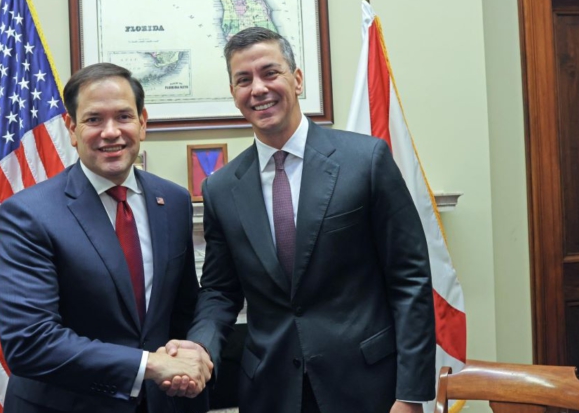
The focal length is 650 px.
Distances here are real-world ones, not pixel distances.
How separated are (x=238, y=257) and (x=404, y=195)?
16.5 inches

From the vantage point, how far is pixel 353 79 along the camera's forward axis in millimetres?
3110

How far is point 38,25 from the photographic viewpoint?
8.61 ft

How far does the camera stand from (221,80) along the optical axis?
9.91 ft

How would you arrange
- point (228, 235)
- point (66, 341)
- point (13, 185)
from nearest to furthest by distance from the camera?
point (66, 341)
point (228, 235)
point (13, 185)

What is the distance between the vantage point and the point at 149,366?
138cm

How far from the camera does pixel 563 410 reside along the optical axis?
138 inches

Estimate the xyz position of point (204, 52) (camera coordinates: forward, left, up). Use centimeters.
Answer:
(300, 39, 71)

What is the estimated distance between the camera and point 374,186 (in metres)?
1.50

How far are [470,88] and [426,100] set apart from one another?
23cm

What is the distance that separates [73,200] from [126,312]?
28 centimetres

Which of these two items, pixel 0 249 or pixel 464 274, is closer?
pixel 0 249

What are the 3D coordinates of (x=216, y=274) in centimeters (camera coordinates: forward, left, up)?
(169, 19, -18)

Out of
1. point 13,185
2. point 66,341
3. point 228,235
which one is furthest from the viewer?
point 13,185

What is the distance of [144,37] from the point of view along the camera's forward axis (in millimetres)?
2965

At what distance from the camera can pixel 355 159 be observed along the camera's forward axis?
1531 mm

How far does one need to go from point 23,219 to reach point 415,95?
86.4 inches

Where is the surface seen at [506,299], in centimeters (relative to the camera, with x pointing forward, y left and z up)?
(352, -117, -50)

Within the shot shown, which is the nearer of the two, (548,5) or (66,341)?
(66,341)

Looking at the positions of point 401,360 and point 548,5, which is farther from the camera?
point 548,5

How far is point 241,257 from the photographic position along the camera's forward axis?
1.56m

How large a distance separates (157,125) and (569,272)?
2405 mm

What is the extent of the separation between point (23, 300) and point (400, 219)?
0.83m
